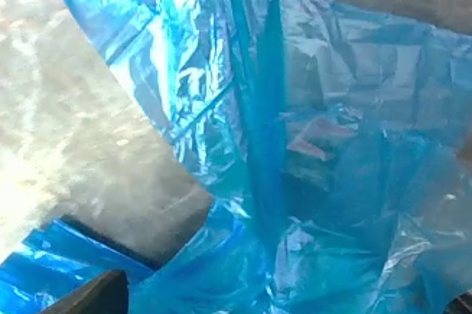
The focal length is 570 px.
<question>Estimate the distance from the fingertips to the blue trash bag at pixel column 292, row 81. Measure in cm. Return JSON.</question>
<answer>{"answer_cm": 5}</answer>
